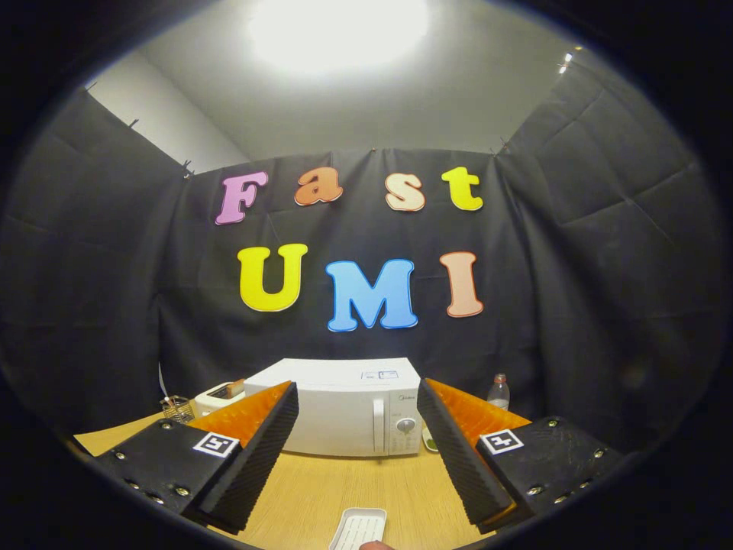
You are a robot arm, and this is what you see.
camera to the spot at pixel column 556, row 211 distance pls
Close to 70.0 cm.
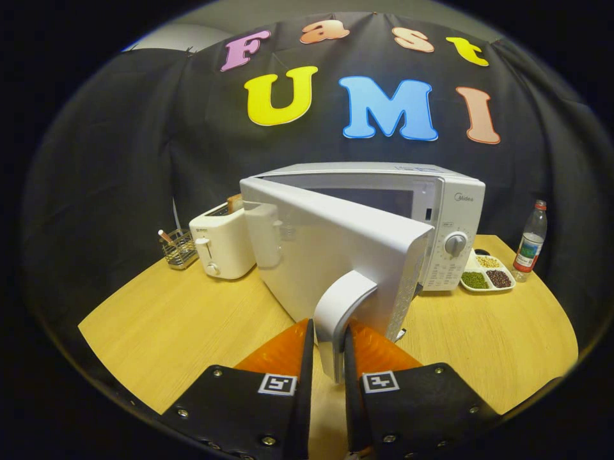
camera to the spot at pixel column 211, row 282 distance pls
Close to 46.5 cm.
